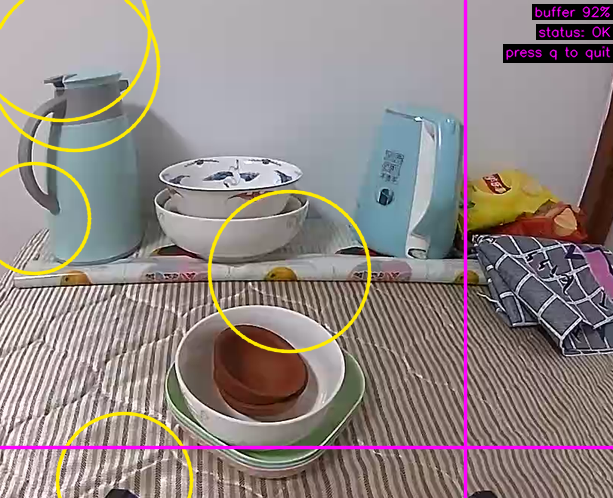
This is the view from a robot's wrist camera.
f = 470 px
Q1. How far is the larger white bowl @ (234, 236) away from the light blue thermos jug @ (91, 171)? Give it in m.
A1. ~0.194 m

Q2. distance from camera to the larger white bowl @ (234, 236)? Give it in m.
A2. ~0.520 m

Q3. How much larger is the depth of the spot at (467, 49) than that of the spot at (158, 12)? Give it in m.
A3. ~0.097 m

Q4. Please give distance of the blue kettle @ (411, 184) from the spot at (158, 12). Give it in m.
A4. ~0.413 m

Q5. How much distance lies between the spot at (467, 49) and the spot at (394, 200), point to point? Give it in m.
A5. ~0.302 m

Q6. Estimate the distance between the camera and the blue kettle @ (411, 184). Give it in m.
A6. ~0.584 m

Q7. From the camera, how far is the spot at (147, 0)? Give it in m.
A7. ~0.550 m

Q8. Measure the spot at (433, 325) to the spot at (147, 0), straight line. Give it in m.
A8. ~0.567 m

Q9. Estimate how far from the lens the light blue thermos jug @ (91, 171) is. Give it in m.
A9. ~0.511 m

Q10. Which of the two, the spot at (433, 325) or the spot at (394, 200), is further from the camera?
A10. The spot at (394, 200)

